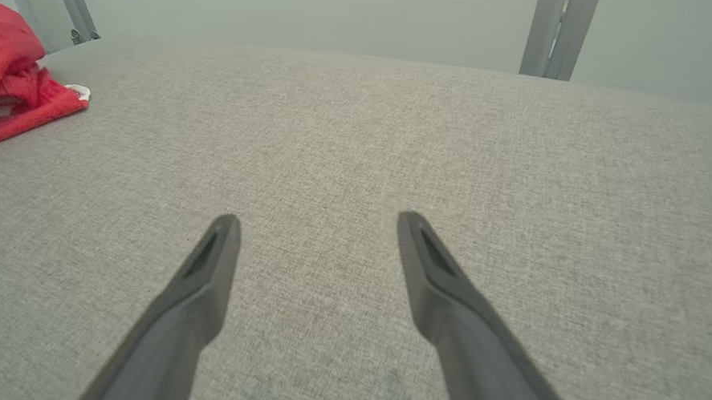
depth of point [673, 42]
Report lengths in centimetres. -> 56.7
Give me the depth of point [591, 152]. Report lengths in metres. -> 0.259
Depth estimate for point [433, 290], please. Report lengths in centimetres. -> 8.5
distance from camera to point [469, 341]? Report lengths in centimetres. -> 7.6
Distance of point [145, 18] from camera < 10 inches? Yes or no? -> No.
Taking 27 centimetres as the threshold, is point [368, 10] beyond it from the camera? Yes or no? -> Yes.
